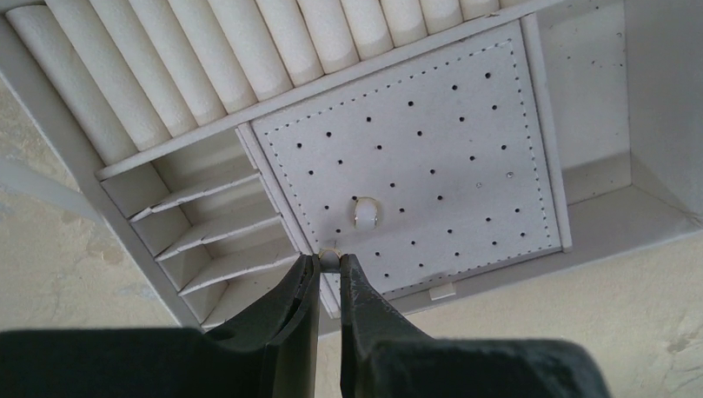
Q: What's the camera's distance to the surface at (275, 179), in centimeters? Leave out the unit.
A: 14.7
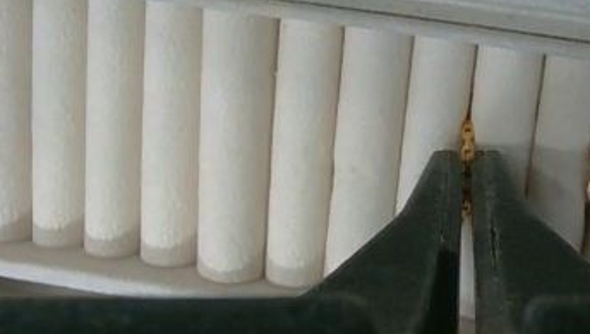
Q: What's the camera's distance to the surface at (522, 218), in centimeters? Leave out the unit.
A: 10.1
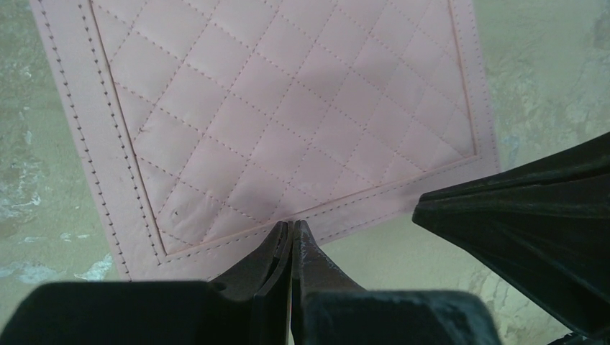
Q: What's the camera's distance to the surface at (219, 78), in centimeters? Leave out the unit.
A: 14.5
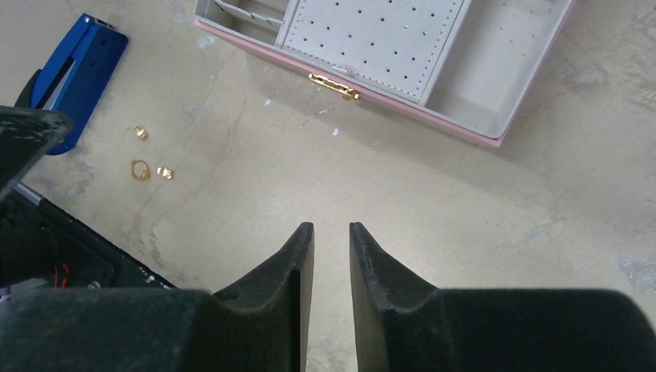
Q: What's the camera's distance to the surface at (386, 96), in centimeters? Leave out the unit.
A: 22.6
